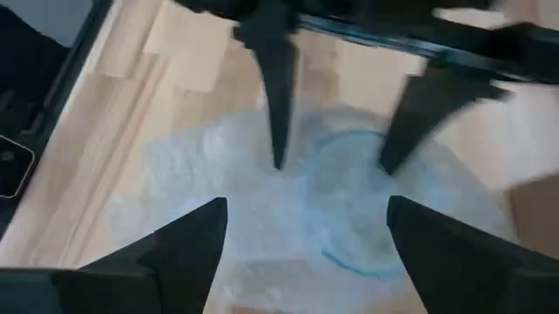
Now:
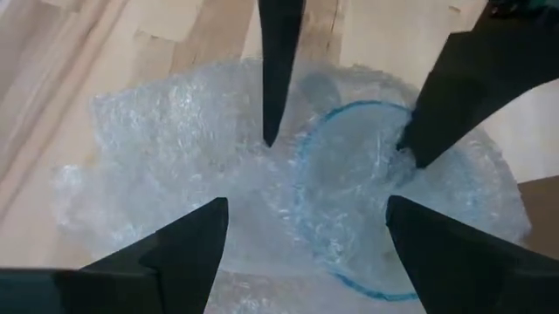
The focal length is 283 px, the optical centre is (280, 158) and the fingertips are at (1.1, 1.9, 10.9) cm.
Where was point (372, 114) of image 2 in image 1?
[356, 141]
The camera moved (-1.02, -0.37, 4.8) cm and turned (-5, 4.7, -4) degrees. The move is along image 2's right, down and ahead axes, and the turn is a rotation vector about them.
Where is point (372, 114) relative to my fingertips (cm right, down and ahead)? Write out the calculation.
Same point in image 1: (356, 141)
Lens distortion: small
Corrected for the turn = (356, 141) rotated by (5, -4.7, 4) degrees = (334, 121)
Shift in x = 334 - 372 = -38 px
Pixels from centre = 334 - 280 = 54 px
Depth = (focal length · move right - pixels from centre · move ahead) / shift = (283 · (-1.02) - 54 · 4.8) / (-38) = (-288.66 - 259.2) / (-38) = -547.86 / (-38) = 14.4 cm
Right of the camera = (x - centre x) · depth / focal length = (372 - 280) · 14.4 / 283 = 4.7 cm
Down from the camera = (y - centre y) · depth / focal length = (114 - 158) · 14.4 / 283 = -2.2 cm
From the fingertips = (right, down, depth) - fingertips = (4.7, -2.2, 14.4) - (1.1, 1.9, 10.9) = (3.6, -4.1, 3.5) cm
Between the fingers? no
